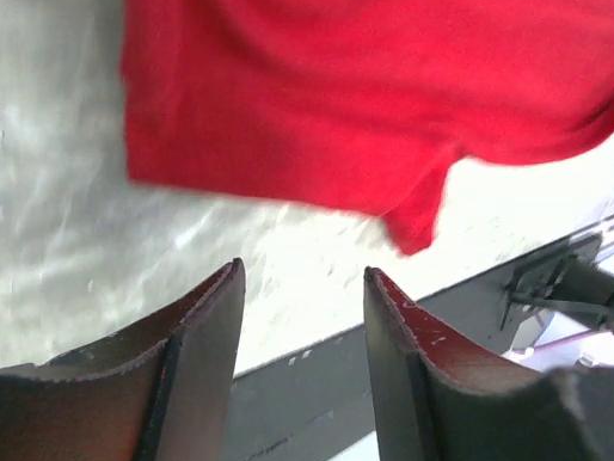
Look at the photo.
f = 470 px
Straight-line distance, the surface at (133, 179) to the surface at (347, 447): 0.291 meters.
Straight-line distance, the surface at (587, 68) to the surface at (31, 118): 0.390 meters.
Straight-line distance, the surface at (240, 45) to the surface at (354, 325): 0.205 meters.
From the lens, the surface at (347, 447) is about 0.372 meters away.
